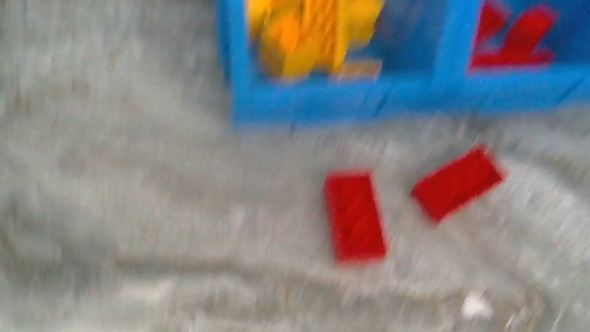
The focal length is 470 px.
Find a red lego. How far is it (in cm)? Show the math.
Position in the image: (351, 196)
Edges: (347, 171), (363, 260)
Apparent size = √((363 - 347)² + (260 - 171)²) = 90 px
True size ≈ 6.5 cm
Depth = focal length × true size / apparent size = 470 × 6.5 / 90 = 33.9 cm
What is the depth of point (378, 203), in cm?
32.9
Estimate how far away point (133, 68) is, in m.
0.381
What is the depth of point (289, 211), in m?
0.343
